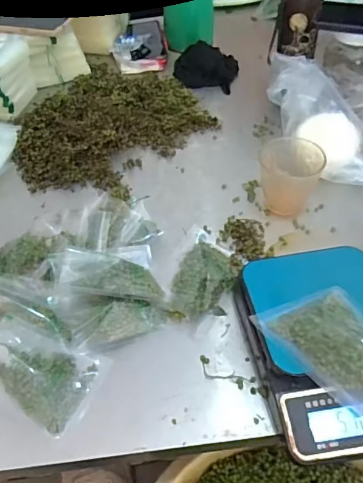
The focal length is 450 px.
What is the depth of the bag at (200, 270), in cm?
57.5
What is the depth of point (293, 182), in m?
0.593
